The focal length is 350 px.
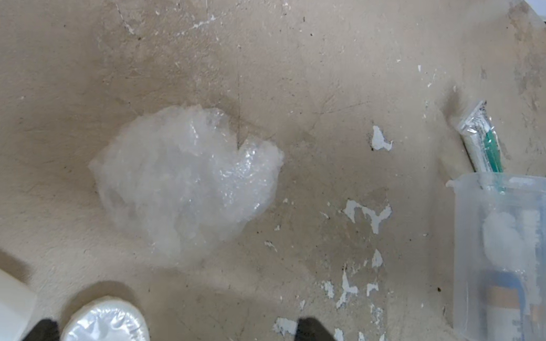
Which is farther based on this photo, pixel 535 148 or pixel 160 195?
pixel 535 148

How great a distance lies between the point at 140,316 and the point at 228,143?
0.113 m

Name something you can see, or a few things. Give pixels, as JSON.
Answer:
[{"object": "crumpled clear wrapper", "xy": [182, 179]}]

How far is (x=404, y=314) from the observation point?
0.358 metres

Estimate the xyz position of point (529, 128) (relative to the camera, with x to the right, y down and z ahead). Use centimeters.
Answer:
(34.7, -6.0, 60.6)

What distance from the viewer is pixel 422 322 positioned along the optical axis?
0.376 metres

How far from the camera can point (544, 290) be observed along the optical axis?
1.209ft

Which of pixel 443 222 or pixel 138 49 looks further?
pixel 443 222

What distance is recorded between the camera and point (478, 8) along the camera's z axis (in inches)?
21.13

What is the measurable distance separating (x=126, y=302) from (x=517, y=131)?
57.0 centimetres

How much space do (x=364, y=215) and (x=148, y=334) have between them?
20.6 cm

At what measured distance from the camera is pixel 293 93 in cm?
28.4

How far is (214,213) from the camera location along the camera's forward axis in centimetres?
22.6

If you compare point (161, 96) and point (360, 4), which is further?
point (360, 4)

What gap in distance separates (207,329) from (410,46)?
33.6 cm

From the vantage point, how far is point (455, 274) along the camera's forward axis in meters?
0.410

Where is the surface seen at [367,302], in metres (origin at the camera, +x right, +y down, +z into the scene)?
(0.070, 0.099, 0.324)

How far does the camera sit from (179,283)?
20.6 cm
